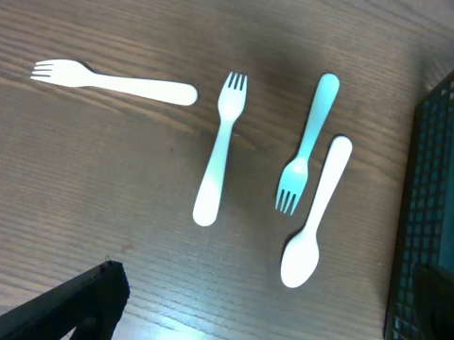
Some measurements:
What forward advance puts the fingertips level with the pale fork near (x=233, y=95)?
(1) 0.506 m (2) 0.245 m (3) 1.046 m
(2)
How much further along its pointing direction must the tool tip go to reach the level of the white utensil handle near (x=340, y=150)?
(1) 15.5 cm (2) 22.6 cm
(2)
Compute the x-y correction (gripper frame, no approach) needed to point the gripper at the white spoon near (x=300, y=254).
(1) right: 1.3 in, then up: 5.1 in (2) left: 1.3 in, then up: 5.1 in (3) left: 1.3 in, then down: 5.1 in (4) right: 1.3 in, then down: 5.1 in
(4)
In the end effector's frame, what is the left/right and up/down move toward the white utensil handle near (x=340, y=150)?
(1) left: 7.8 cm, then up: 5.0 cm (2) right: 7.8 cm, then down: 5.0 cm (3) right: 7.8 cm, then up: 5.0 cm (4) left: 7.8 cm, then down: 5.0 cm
(2)
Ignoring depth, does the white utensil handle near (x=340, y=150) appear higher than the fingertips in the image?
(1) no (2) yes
(2)
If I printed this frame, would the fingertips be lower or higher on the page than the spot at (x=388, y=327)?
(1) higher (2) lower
(1)
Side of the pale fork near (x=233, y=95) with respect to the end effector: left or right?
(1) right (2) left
(2)
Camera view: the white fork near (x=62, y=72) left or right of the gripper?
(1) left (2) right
(1)
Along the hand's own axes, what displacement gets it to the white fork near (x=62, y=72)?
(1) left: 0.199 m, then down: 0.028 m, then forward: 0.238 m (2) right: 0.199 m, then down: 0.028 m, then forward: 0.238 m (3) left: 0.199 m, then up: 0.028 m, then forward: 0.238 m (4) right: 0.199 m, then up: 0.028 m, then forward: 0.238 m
(3)
